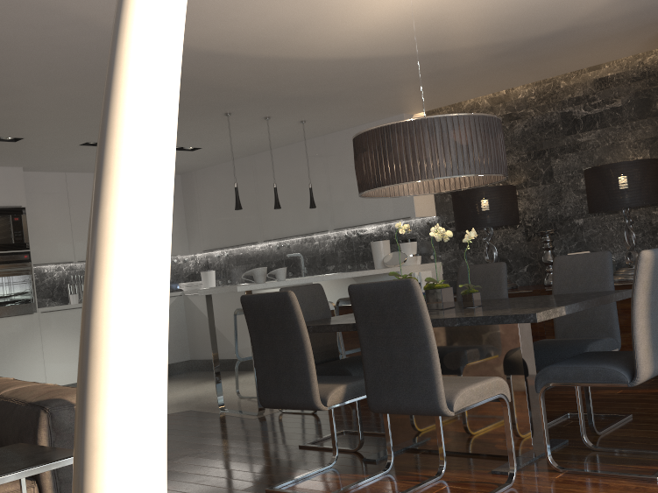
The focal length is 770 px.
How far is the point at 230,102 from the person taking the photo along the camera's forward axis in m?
6.36

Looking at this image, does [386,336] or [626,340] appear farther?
[626,340]

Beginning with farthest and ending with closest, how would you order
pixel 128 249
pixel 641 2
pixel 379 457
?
pixel 641 2 → pixel 379 457 → pixel 128 249

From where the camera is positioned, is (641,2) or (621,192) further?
(621,192)

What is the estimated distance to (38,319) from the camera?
27.1 feet

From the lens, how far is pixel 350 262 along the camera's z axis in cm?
861

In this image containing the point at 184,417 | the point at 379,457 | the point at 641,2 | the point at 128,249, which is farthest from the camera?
the point at 184,417

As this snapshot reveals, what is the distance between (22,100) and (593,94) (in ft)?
15.1

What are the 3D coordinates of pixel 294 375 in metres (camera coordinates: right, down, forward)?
(-0.16, 0.60, 3.57)

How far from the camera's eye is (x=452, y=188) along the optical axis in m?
4.38

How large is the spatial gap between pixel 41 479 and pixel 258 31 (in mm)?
2838

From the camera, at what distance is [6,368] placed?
7968 millimetres

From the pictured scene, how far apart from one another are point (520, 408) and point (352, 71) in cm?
304

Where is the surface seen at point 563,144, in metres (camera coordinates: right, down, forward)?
(2.11, -0.92, 6.82)

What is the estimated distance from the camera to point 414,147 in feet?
12.2

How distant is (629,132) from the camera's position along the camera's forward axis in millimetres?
6407

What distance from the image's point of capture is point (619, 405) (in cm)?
466

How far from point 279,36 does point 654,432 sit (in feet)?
10.3

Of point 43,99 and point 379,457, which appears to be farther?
point 43,99

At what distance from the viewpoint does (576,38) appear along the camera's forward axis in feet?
18.0

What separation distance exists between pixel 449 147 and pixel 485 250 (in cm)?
348

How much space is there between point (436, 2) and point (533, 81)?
2633 millimetres

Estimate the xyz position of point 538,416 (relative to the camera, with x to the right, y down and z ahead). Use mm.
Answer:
(1035, 841, 3752)
